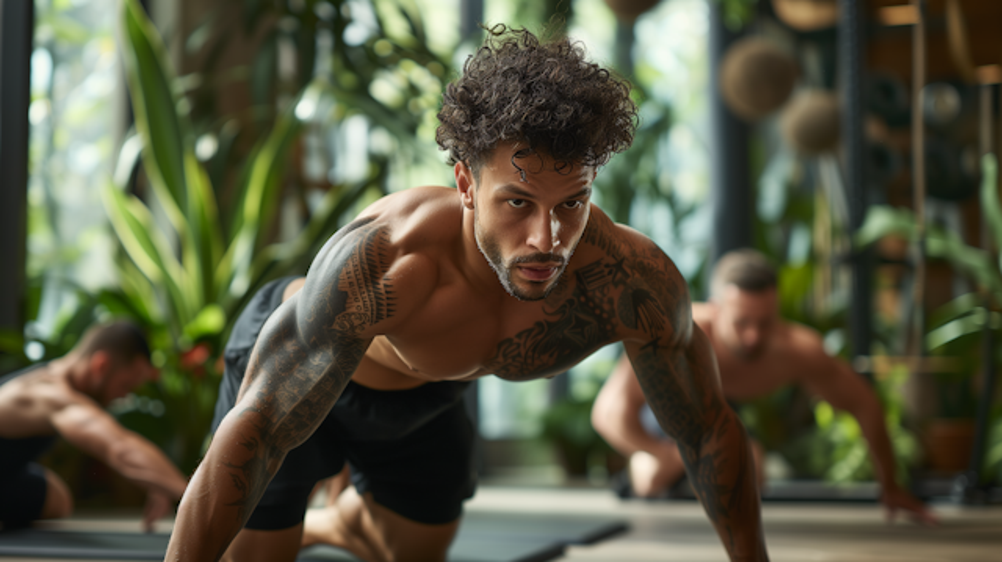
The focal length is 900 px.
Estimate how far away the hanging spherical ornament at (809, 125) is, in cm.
386.5
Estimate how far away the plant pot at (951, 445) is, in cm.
391.2
